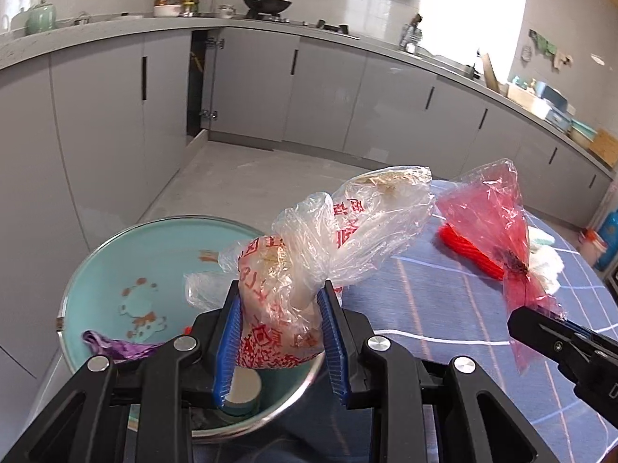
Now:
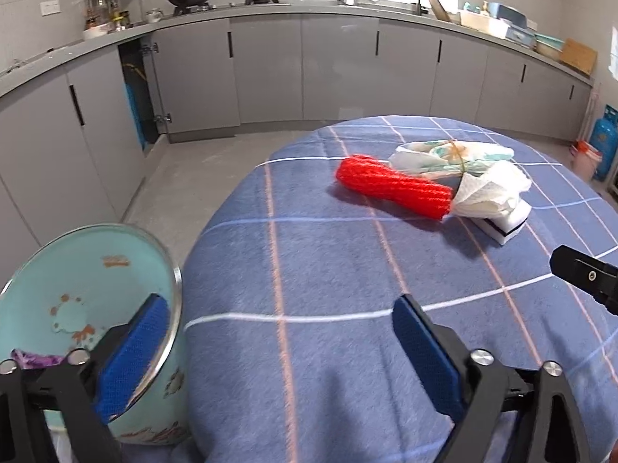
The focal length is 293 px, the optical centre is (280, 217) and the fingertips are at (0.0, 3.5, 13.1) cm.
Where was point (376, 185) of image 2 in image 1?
[468, 246]
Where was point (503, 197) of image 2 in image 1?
[550, 274]
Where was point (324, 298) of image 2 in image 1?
[442, 326]
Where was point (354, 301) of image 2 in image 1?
[457, 331]
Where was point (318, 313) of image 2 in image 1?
[440, 337]
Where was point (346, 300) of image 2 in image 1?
[453, 330]
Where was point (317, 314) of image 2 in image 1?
[439, 337]
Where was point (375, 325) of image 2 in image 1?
[471, 349]
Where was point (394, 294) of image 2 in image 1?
[479, 330]
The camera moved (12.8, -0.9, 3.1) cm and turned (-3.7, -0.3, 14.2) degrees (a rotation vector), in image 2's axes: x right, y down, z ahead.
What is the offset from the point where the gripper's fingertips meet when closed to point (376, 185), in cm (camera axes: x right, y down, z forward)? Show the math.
In image 1: (468, 246)
Lens distortion: too large to triangulate
Depth by eye ~ 24.7 cm
Right of the camera ~ 8.5 cm
Down from the camera ~ -2.8 cm
From the fingertips = (right, down, depth) - fingertips = (8.5, -2.8, 24.7) - (0.0, 3.5, 13.1) = (8.5, -6.3, 11.6) cm
Between the fingers? no
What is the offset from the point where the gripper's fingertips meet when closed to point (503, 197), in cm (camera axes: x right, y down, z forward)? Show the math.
In image 1: (550, 274)
Lens distortion: too large to triangulate
Depth by eye ~ 18.8 cm
Right of the camera ~ 18.3 cm
Down from the camera ~ -1.7 cm
From the fingertips = (right, down, depth) - fingertips = (18.3, -1.7, 18.8) - (0.0, 3.5, 13.1) = (18.3, -5.2, 5.7) cm
Between the fingers? no
